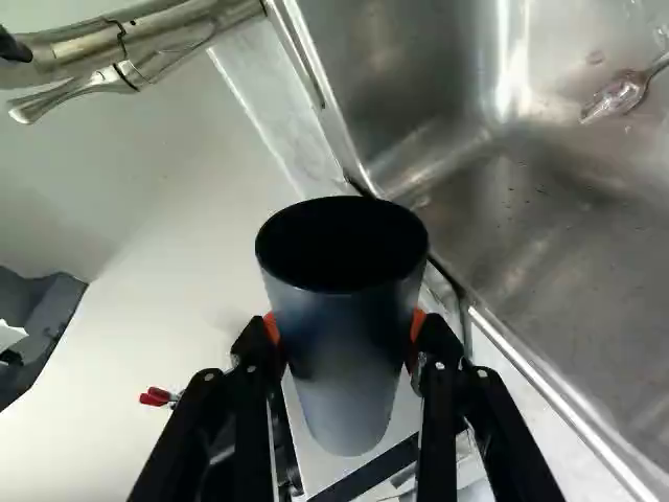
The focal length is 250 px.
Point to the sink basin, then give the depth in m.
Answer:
[564, 220], 0.233 m

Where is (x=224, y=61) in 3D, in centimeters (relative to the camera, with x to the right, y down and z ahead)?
(-16.2, -27.0, 33.2)

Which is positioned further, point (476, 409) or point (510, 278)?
point (510, 278)

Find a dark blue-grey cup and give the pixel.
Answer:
(350, 366)

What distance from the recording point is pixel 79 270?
439mm

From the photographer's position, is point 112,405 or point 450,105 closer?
point 450,105

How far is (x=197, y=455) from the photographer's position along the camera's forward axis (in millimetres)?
97

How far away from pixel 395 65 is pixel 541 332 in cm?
30.6

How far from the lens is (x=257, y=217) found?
506mm

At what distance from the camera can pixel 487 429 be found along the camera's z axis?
108mm

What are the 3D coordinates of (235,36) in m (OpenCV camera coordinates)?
(-0.141, -0.292, 0.316)

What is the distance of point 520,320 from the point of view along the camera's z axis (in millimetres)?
206

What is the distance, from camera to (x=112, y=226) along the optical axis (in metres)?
0.419

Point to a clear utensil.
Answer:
(619, 94)

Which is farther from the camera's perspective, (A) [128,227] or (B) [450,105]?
(A) [128,227]

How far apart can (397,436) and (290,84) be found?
1.787 feet

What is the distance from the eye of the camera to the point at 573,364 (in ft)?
0.575

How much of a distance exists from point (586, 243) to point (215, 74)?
19.28 inches

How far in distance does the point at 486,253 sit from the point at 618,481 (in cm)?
19.8

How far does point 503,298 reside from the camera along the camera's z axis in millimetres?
222
